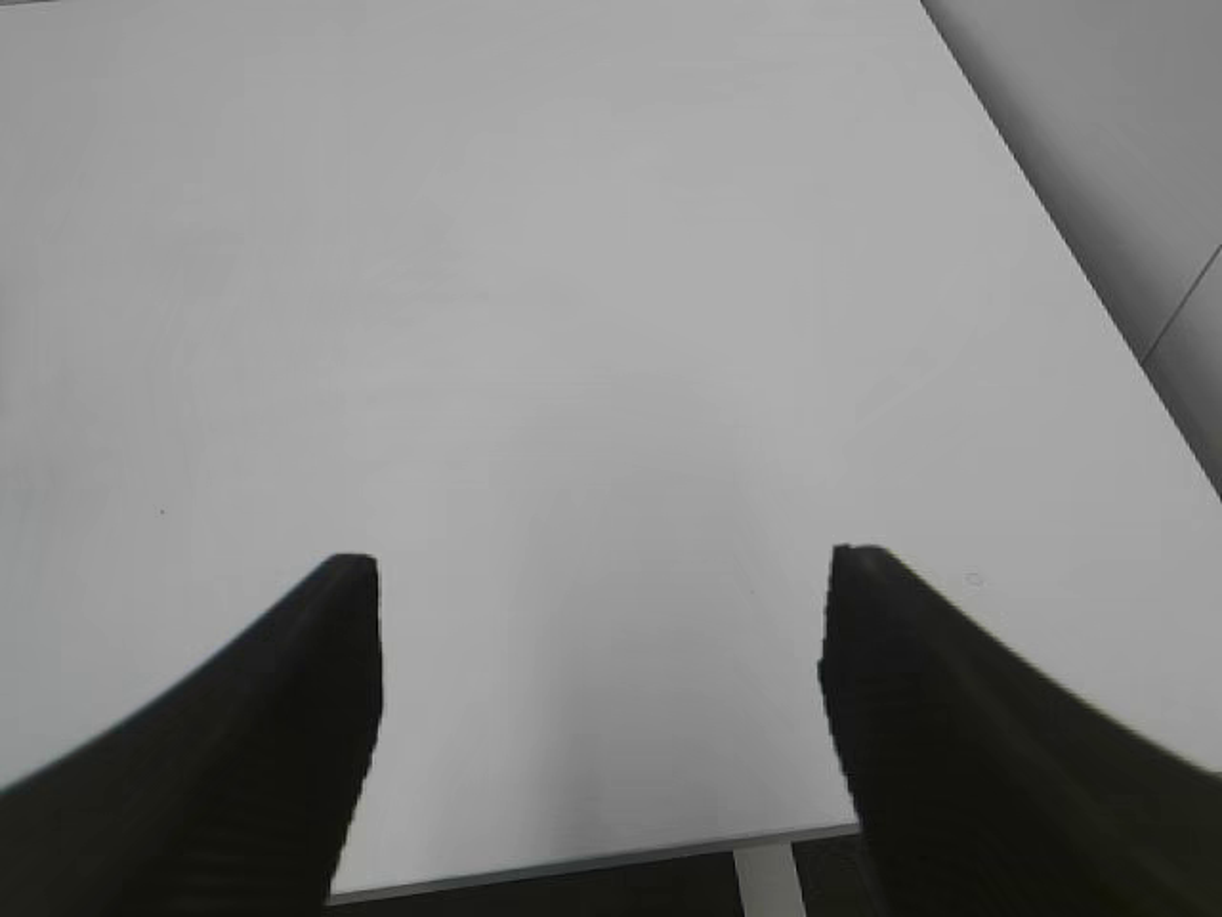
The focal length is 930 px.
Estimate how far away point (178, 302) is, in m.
0.465
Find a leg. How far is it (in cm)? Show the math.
Position in the image: (768, 883)
Opposite edges: (740, 887), (796, 877)
Size in pixels = √((796 - 740)² + (887 - 877)²) = 57 px
Actual size ≈ 2.0 cm
Distance = focal length × actual size / size in pixels = 930 × 2.0 / 57 = 32.6 cm
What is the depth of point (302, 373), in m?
0.440
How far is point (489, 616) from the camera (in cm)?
36.8
